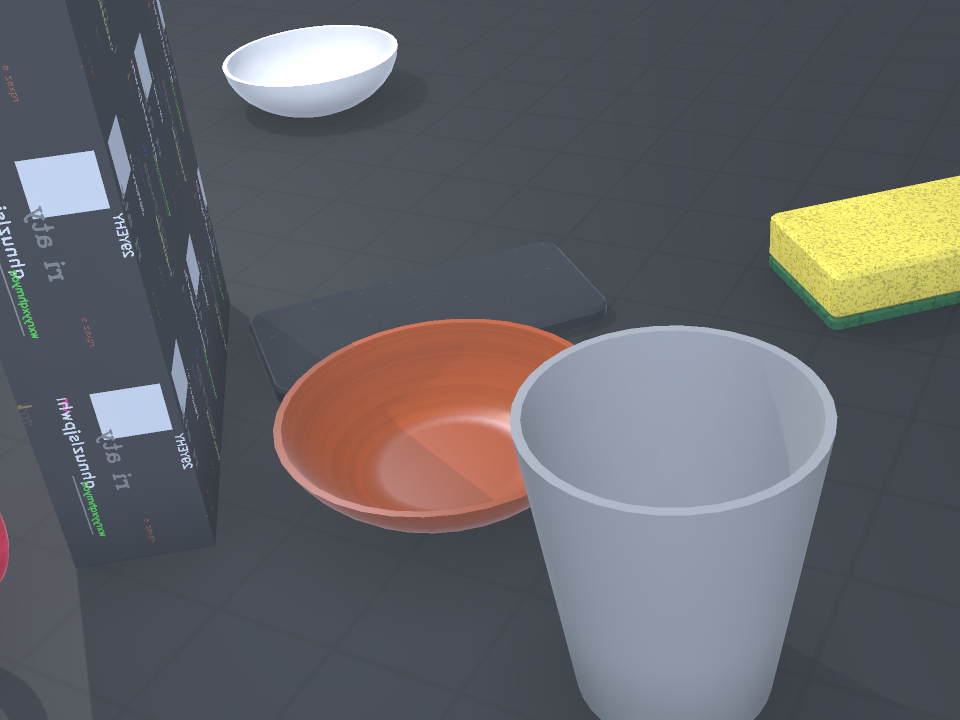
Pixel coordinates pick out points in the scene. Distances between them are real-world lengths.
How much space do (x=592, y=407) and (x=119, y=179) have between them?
0.167 m

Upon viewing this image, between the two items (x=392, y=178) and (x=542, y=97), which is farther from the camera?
(x=542, y=97)

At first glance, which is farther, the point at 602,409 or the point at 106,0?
the point at 106,0

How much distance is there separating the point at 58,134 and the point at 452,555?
199mm

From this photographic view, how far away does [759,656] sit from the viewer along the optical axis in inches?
14.08

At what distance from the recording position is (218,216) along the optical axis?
2.356 ft

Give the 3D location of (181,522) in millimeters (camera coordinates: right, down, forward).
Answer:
(-112, 61, 465)

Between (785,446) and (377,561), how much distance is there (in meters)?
0.163

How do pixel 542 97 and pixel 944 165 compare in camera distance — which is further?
pixel 542 97

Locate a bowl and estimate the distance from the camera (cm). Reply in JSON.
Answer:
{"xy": [311, 65], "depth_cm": 88.6}

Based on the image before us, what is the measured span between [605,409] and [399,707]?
116 mm

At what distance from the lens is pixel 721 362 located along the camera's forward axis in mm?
379

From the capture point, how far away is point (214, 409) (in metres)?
0.522

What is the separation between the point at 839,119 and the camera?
2.464 feet

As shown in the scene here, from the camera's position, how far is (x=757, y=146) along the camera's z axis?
73.0 cm

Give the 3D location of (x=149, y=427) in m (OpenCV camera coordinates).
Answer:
(-0.117, 0.024, 0.440)

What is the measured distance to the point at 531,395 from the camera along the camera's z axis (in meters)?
0.362

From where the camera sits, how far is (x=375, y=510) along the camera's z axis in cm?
43.1
